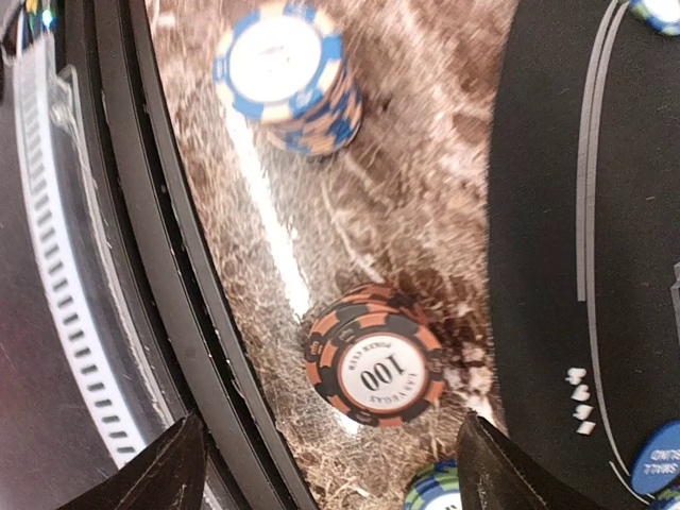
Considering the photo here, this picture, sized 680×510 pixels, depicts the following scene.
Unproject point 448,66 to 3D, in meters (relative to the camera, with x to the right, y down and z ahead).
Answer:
(0.052, -0.083, 0.139)

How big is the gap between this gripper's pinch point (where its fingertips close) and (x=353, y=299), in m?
0.045

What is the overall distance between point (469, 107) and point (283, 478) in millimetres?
200

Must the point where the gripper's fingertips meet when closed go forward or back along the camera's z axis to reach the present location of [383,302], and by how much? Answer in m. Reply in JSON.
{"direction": "forward", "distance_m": 0.021}

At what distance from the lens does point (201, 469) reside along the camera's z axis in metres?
0.087

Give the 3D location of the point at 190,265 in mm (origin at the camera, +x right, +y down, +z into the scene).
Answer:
(-69, 5, 170)

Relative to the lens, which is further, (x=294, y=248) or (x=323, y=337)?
(x=294, y=248)

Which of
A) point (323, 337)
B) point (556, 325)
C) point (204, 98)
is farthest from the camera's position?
point (204, 98)

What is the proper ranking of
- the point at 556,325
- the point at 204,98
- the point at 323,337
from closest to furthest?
1. the point at 323,337
2. the point at 556,325
3. the point at 204,98

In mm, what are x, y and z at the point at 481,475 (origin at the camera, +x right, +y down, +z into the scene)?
(39, 56, 76)

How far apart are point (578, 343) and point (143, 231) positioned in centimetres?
21.5

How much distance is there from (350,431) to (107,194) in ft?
0.570

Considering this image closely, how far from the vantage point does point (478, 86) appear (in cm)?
13.8

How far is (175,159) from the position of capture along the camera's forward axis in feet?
0.533

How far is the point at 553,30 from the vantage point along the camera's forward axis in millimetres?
127

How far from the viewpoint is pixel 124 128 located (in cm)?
16.7

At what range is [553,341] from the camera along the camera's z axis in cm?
13.7

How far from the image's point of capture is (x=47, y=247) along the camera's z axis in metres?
0.179

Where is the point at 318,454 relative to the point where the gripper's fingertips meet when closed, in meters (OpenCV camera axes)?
(-0.006, 0.045, 0.067)

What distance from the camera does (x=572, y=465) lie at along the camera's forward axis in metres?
0.137

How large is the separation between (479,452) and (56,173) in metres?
0.248

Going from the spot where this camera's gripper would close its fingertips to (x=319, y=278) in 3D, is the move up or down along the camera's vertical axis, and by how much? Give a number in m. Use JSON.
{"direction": "up", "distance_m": 0.042}

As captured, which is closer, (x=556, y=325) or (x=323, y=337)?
(x=323, y=337)

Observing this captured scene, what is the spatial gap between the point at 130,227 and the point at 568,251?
0.691ft

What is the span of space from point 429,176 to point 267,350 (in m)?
0.104

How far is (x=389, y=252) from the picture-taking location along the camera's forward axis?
14.9 cm

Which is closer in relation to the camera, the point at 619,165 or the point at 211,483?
the point at 619,165
